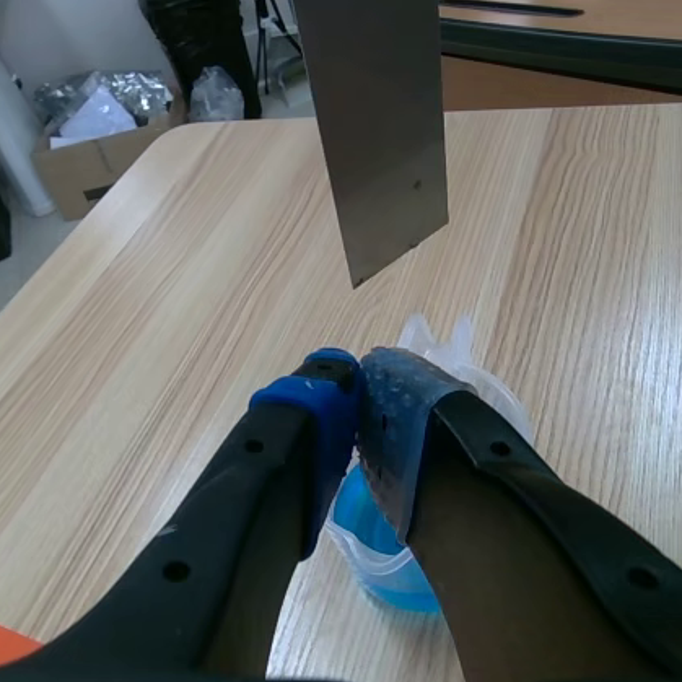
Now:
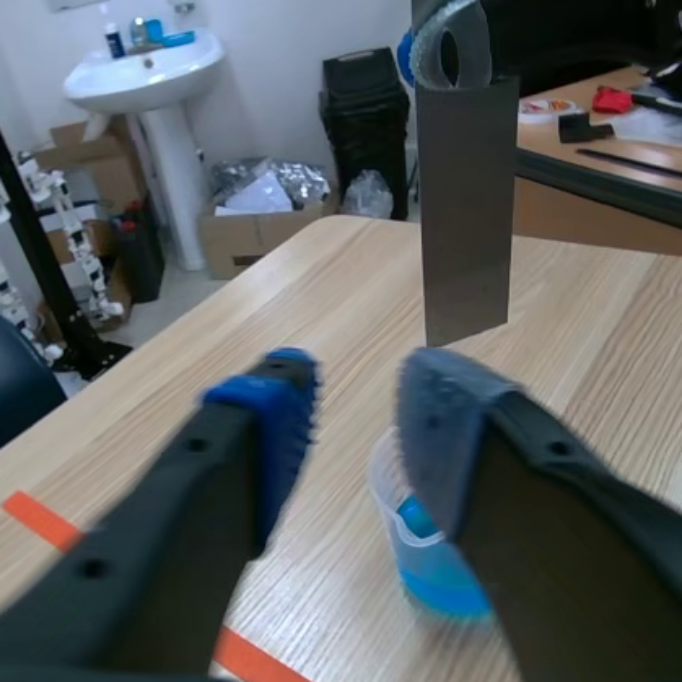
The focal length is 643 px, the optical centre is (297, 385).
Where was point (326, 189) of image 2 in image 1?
[168, 97]
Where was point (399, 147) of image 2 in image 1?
[237, 35]
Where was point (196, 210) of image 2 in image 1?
[28, 146]
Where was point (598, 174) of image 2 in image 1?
[466, 26]
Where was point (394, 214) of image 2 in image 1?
[247, 112]
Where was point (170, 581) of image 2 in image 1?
on the gripper
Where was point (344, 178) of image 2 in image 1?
[185, 80]
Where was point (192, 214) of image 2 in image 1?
[25, 150]
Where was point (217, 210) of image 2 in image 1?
[52, 142]
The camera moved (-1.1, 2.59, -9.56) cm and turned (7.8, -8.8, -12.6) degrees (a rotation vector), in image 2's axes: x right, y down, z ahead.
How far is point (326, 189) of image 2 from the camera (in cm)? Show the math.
Same point in image 1: (168, 97)
Lens distortion: small
Corrected for the turn = (168, 97) rotated by (-7.8, 8.8, 12.6) degrees = (324, 190)
Shift in x = 324 - 326 = -2 px, too small to triangulate
Depth ≈ 249.4 cm
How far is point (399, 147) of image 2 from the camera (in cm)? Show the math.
Same point in image 1: (237, 35)
Lens distortion: small
Corrected for the turn = (237, 35) rotated by (-7.8, 8.8, 12.6) degrees = (400, 145)
Shift in y = 145 - 147 = -2 px, too small to triangulate
Depth ≈ 250.7 cm
